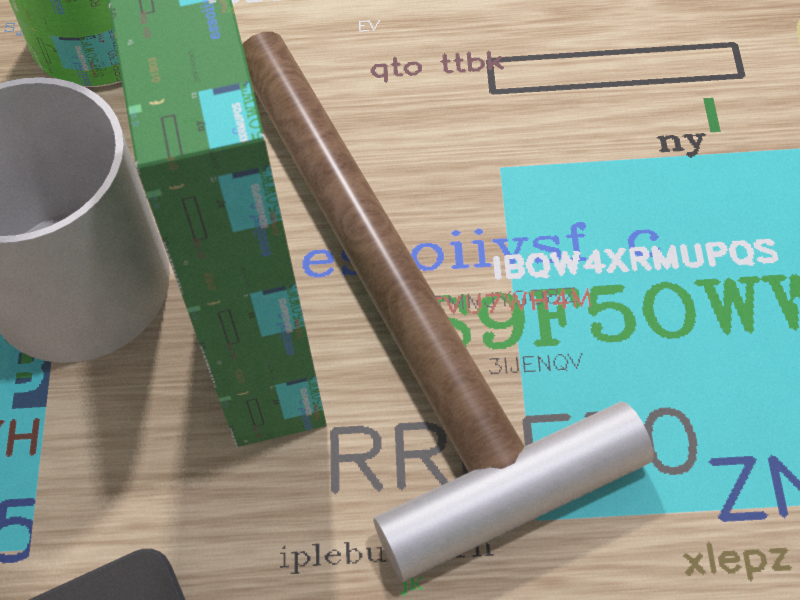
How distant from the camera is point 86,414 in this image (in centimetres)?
55.8

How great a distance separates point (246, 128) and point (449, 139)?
0.812 feet

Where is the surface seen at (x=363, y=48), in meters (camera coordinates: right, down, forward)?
(-0.018, -0.126, 0.660)

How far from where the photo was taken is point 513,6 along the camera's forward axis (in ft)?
2.200

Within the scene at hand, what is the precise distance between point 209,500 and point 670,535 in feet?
0.607

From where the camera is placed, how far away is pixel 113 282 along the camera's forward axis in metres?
0.540

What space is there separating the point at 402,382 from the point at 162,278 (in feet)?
0.384

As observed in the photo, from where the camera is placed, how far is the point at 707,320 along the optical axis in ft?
1.860

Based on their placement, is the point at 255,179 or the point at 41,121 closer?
the point at 255,179

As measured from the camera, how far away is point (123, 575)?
1.673ft

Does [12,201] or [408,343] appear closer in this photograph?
[408,343]

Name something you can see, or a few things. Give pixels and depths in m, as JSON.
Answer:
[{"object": "box", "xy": [218, 208], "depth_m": 0.410}]

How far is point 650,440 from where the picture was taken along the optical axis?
0.513m

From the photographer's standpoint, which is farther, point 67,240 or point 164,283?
point 164,283

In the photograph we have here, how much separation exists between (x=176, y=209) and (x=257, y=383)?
0.117m

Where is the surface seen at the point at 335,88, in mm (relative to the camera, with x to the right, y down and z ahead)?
(-32, -104, 647)

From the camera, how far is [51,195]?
1.957 ft

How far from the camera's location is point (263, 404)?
520 millimetres
